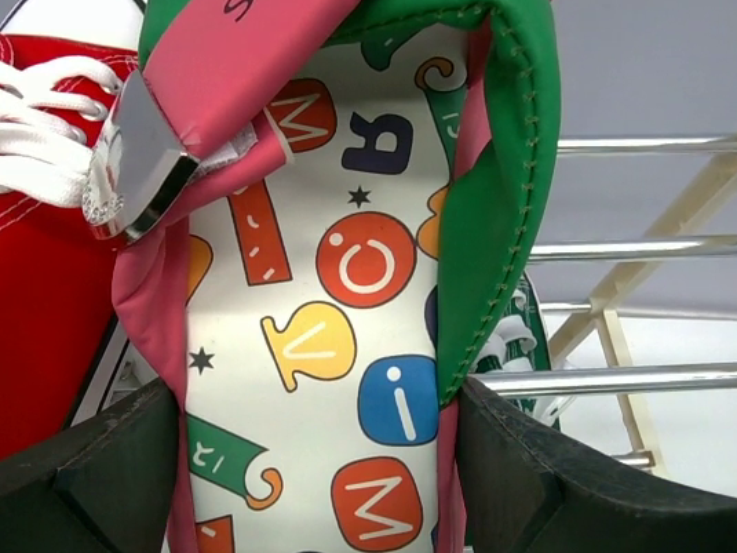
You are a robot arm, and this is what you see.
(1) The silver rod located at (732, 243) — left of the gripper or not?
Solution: No.
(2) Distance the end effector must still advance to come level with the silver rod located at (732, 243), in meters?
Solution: About 0.085 meters, forward only.
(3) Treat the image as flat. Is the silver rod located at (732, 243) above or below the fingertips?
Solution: In the image, the silver rod located at (732, 243) is above the fingertips.
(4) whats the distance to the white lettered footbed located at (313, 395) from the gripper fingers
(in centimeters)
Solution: My estimate: 2.6 centimeters.
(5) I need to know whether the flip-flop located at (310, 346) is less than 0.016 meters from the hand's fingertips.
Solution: No.
